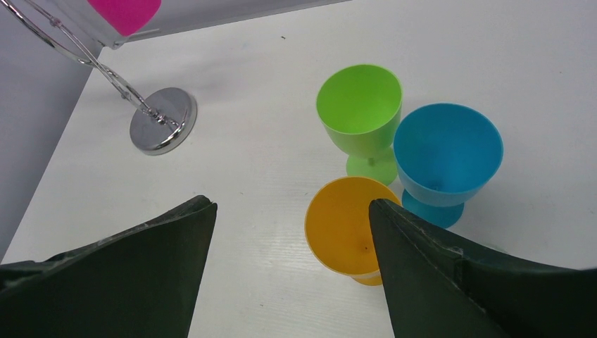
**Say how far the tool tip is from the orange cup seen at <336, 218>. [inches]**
6.6

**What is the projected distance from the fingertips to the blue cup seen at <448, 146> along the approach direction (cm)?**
13.4

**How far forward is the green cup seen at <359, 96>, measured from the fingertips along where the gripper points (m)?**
0.194

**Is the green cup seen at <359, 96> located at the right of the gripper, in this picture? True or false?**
true

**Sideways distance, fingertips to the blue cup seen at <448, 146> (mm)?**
158 to the right

